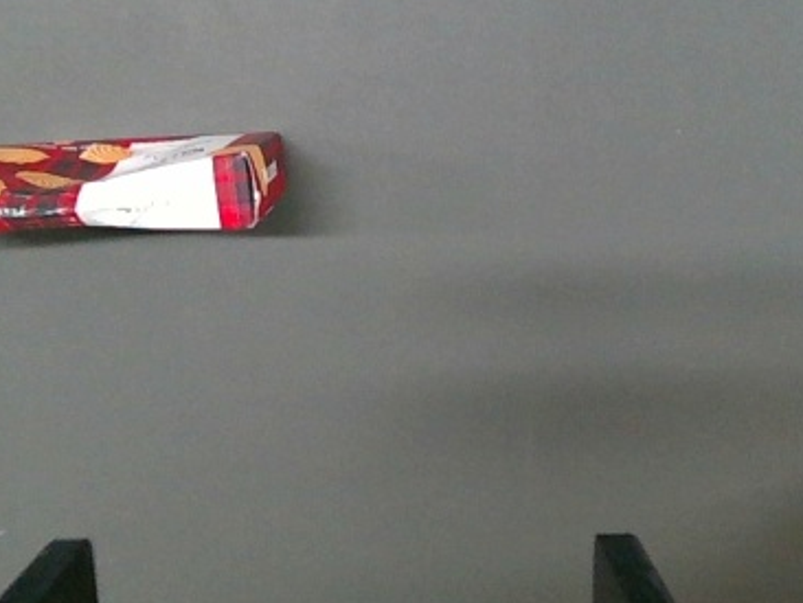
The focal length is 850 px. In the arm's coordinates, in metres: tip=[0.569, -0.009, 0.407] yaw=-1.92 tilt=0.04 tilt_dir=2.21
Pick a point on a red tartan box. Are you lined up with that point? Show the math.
Red tartan box: at (154, 183)
Spot straight below the gripper: (392, 230)
Offset right in the image ~ -0.123 m
Offset up in the image ~ 0.042 m
Image right, in the arm's axes = (cos(yaw), sin(yaw)) = (cos(-1.92), sin(-1.92)) = (-0.342, -0.940)
Image up, in the arm's axes = (-sin(yaw), cos(yaw)) = (0.940, -0.342)
Move = offset right * image right + offset up * image up = -0.123 * (-0.342, -0.940) + 0.042 * (0.940, -0.342) = (0.082, 0.101) m
Target = tip + move = (0.569, -0.009) + (0.082, 0.101) = (0.651, 0.092) m
Distance to move = sqrt(0.082**2 + 0.101**2) = 0.130 m
Lined up (within 0.02 m)? 0.130 >= 0.02, so no
